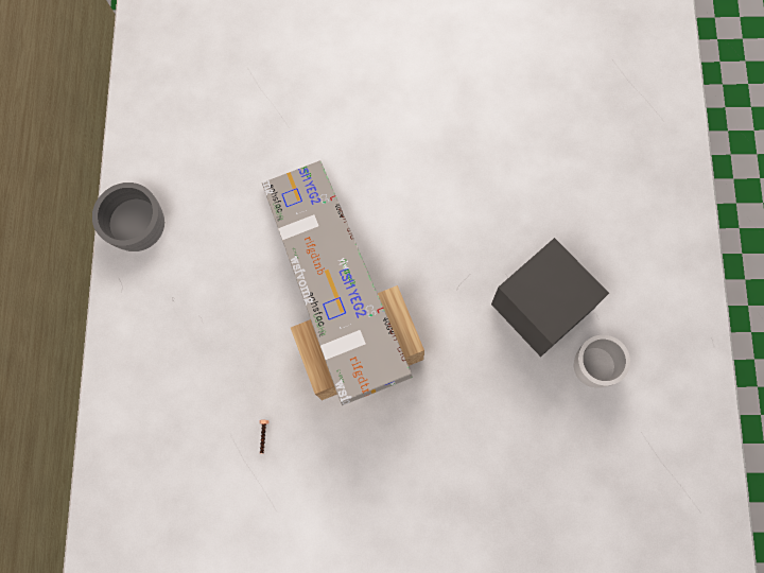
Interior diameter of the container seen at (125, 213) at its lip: 44 mm
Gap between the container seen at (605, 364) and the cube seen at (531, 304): 14 mm
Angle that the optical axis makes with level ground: 76°
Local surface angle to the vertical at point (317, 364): 90°
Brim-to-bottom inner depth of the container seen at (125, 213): 21 mm
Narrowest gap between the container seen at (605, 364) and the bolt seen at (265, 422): 236 mm
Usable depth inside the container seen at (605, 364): 28 mm
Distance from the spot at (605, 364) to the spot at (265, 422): 263 mm
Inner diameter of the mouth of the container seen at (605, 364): 31 mm
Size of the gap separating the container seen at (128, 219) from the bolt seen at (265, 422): 169 mm
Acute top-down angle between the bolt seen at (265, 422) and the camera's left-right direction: 88°
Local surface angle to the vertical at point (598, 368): 90°
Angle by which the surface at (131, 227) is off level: 0°
